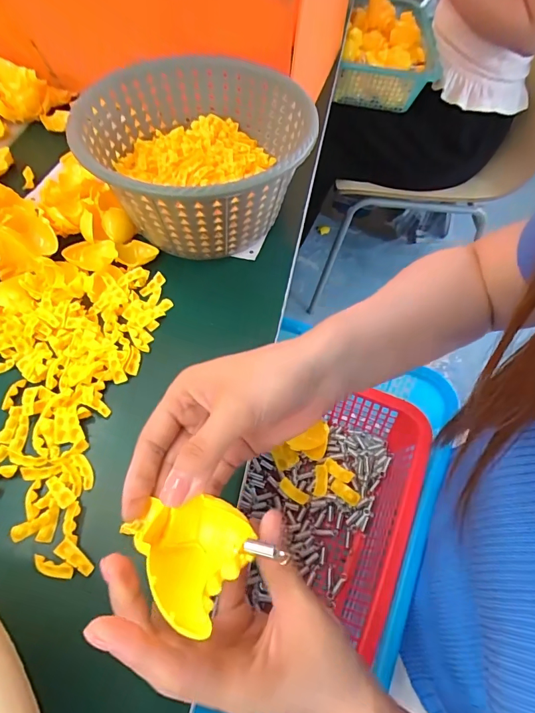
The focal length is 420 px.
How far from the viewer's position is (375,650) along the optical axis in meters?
0.318

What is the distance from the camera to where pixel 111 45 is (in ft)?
1.622

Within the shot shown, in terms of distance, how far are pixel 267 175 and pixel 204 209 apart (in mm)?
61

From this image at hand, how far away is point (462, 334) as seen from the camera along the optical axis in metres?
0.340

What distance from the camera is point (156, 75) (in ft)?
1.487

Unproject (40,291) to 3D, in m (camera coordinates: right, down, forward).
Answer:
(-0.219, -0.063, 0.400)

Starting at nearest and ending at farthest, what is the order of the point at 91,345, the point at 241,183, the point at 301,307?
1. the point at 241,183
2. the point at 91,345
3. the point at 301,307

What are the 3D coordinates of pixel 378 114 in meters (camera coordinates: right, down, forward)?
(0.232, -0.505, 0.868)

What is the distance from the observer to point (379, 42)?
82.8 centimetres

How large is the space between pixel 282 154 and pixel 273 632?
441 mm

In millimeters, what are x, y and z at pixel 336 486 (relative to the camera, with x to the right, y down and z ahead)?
(73, 139, 444)

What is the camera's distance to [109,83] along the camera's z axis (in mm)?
425

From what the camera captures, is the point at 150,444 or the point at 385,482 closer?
the point at 150,444

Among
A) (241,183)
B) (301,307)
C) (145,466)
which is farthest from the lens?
(301,307)

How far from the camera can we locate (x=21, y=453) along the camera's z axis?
0.328m

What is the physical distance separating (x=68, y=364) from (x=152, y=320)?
0.083m

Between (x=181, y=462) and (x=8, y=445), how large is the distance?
0.203 metres

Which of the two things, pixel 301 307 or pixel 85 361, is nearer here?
pixel 85 361

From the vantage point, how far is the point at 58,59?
1.691 ft

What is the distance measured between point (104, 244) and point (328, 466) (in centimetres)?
33.4

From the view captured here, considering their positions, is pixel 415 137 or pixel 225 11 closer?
pixel 225 11

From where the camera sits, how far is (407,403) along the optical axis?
0.434 metres

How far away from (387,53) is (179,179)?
2.175 ft
